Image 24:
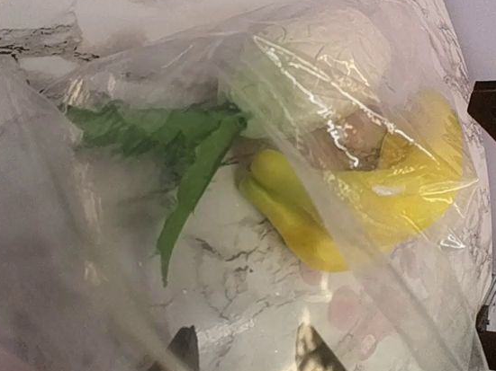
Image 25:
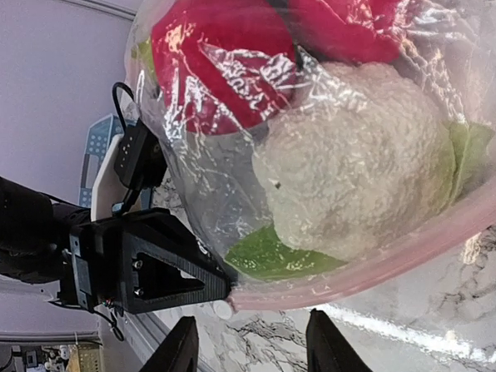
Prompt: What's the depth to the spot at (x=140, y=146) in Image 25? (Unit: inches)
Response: 7.0 inches

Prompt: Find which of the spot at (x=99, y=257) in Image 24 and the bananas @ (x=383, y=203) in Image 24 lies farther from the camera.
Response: the bananas @ (x=383, y=203) in Image 24

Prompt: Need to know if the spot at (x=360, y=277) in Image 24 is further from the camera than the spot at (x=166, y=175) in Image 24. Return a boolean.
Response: true

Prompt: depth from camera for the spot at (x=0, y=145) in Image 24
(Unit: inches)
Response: 3.2 inches

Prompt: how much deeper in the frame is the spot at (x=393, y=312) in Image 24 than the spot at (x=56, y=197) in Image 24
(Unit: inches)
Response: 4.4 inches

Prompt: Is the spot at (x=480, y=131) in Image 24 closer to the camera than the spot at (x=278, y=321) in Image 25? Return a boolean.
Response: false

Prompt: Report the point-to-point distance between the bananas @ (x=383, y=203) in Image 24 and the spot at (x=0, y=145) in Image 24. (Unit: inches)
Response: 6.2 inches

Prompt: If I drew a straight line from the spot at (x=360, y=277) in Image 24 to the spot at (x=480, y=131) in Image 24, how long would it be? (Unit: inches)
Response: 19.0 inches

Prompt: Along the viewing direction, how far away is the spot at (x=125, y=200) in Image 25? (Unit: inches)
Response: 7.9 inches

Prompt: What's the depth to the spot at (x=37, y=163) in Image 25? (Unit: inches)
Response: 24.9 inches

